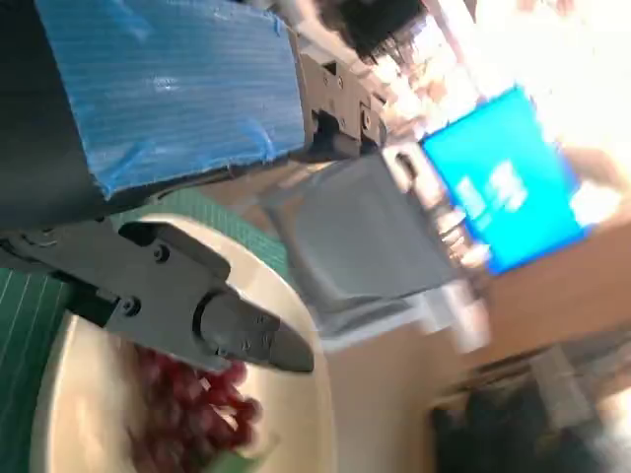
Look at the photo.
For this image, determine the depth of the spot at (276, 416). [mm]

Along the camera's viewing axis, the spot at (276, 416) is 345 mm out.

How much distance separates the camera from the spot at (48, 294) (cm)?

Relative to the camera, the spot at (48, 294) sits at a depth of 24.8 cm.

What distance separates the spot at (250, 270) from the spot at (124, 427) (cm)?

The 3D distance between the spot at (250, 270) and the spot at (124, 427) comes to 16.0 cm.

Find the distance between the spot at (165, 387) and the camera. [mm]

The camera sees the spot at (165, 387) at a depth of 257 mm.

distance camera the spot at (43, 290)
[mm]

The camera sees the spot at (43, 290) at a depth of 246 mm.

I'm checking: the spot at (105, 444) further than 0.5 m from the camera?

no

